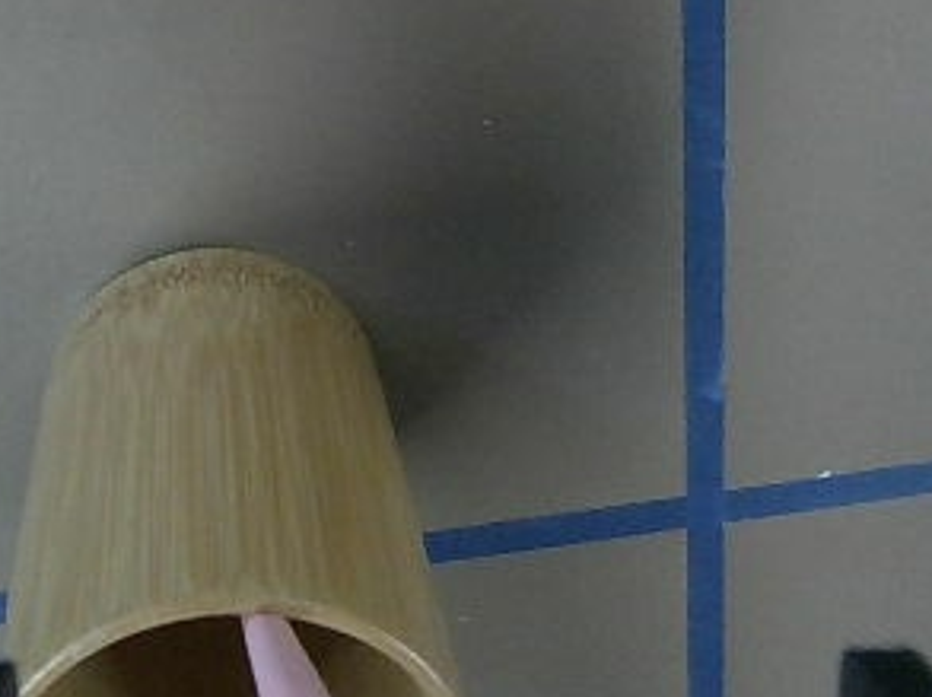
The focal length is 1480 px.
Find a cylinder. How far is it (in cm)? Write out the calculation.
Pixel: (217, 475)
Opposite edges: (11, 605), (427, 579)
Span in pixels = √((427 - 11)² + (605 - 579)²) = 417 px
Physical span ≈ 7.4 cm
Depth = focal length · physical span / span in pixels = 1480 · 7.4 / 417 = 26.3 cm
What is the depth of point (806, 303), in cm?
36.6
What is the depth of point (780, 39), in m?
0.34
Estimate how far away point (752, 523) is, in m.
0.39
